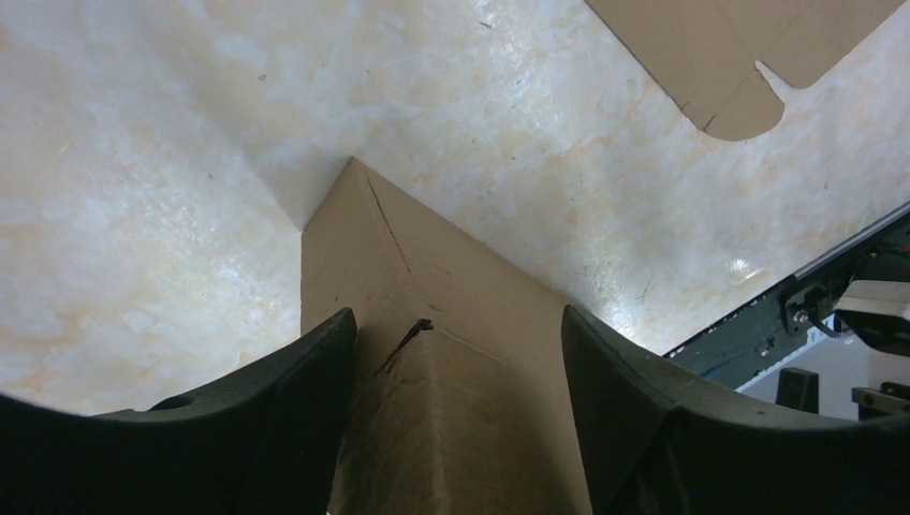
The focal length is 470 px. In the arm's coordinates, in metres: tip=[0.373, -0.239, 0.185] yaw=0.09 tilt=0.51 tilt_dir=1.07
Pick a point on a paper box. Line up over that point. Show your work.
Paper box: pixel (696, 40)
Going straight down, the gripper lands at: (456, 307)
Error right in the image ≈ 0.217 m
Error up in the image ≈ 0.079 m
Image right, in the arm's axes = (cos(yaw), sin(yaw)) = (cos(0.09), sin(0.09)) = (0.996, 0.090)
Image up, in the arm's axes = (-sin(yaw), cos(yaw)) = (-0.090, 0.996)
Move = error right × image right + error up × image up = 0.217 × (0.996, 0.090) + 0.079 × (-0.090, 0.996) = (0.209, 0.098) m
Target = tip + move = (0.373, -0.239) + (0.209, 0.098) = (0.582, -0.141) m
Length of the move = √(0.209² + 0.098²) = 0.231 m
Lined up already (within 0.02 m)? 0.231 ≥ 0.02, so no
